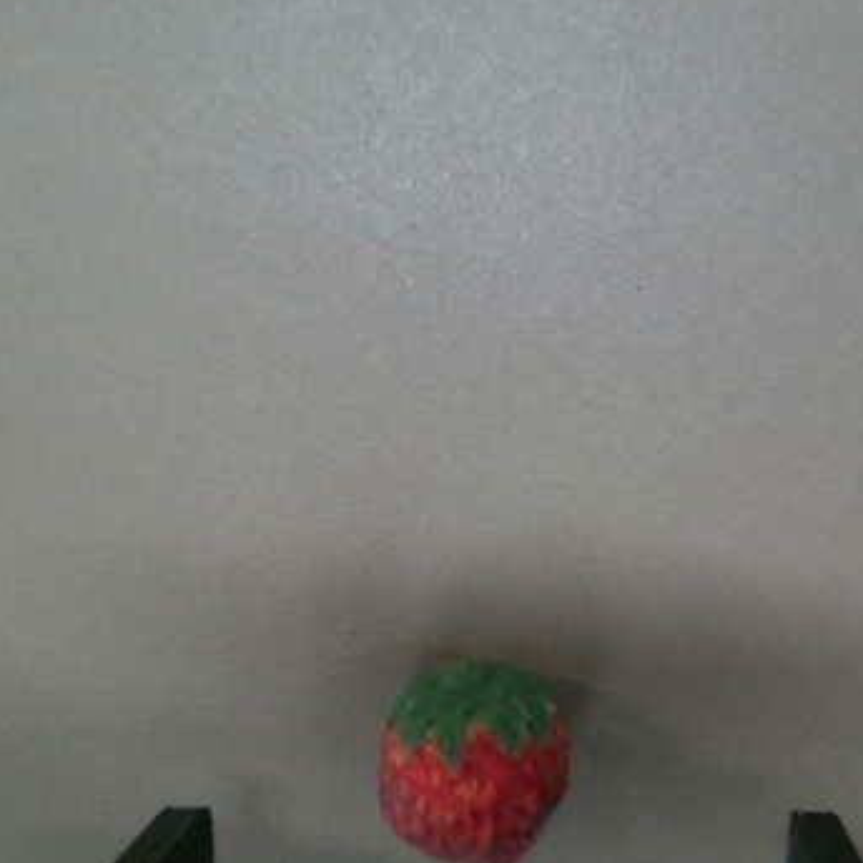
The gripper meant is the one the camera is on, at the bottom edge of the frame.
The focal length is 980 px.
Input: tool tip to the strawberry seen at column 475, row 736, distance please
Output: 1 inch
